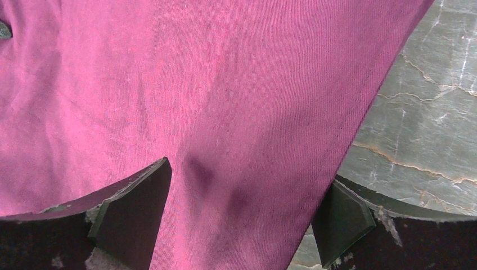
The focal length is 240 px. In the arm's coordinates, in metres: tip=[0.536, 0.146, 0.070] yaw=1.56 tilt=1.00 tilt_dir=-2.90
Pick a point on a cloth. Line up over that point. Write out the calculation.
Cloth: pixel (225, 85)
Going straight down, the gripper lands at: (234, 163)
Gap right in the image ≈ -0.004 m
Gap up in the image ≈ 0.047 m
Image right, in the arm's axes = (cos(yaw), sin(yaw)) = (cos(1.56), sin(1.56)) = (0.011, 1.000)
Image up, in the arm's axes = (-sin(yaw), cos(yaw)) = (-1.000, 0.011)
Move = gap right × image right + gap up × image up = -0.004 × (0.011, 1.000) + 0.047 × (-1.000, 0.011) = (-0.047, -0.003) m
New position = tip + move = (0.536, 0.146) + (-0.047, -0.003) = (0.489, 0.143) m
Distance to move = √((-0.047)² + (-0.003)²) = 0.047 m
Lined up already (within 0.02 m)? 0.047 ≥ 0.02, so no
